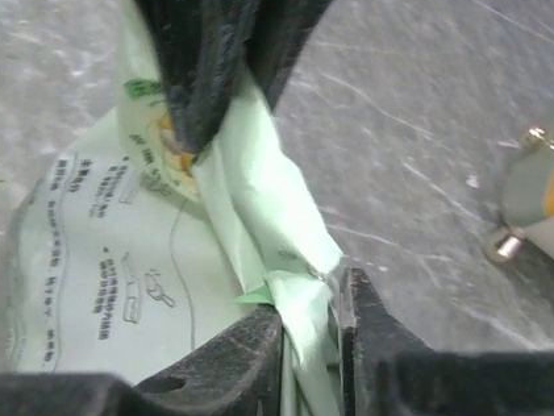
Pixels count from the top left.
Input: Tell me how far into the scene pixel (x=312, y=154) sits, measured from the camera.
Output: Approximately 17.1 inches.
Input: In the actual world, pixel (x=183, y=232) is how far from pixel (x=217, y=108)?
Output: Around 1.9 inches.
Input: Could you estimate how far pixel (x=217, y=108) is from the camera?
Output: Around 5.2 inches.
